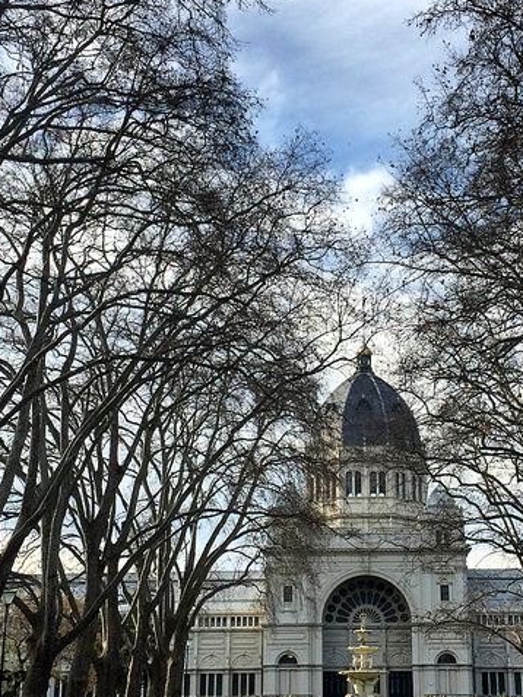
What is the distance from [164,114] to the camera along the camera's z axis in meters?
17.1

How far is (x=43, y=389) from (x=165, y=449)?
45.6 ft

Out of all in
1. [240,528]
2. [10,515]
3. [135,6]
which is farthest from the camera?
[240,528]

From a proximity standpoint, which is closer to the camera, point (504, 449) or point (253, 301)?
point (253, 301)

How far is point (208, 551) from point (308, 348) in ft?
42.5

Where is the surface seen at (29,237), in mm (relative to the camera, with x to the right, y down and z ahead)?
(-4388, -2112, 23693)

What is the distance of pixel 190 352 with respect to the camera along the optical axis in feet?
93.7

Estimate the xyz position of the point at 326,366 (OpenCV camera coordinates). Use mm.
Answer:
(1573, 422, 29615)

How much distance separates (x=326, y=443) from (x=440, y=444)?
4.25 m

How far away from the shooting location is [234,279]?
27844 millimetres

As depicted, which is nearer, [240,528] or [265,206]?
[265,206]

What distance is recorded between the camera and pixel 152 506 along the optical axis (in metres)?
40.5

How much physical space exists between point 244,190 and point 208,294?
276cm

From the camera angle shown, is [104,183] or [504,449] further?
[504,449]

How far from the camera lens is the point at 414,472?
38.8m

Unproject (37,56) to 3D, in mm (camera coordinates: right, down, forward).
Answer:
(-3305, -4321, 18417)

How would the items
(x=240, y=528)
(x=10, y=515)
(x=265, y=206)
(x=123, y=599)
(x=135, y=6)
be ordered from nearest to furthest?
(x=135, y=6)
(x=265, y=206)
(x=10, y=515)
(x=240, y=528)
(x=123, y=599)

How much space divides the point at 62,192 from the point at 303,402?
39.3 ft

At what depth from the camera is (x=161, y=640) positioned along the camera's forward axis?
4624 cm

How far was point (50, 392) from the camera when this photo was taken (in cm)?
3588

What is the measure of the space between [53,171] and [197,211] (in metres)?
5.19

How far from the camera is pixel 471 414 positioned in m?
32.8

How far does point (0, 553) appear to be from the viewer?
100 ft
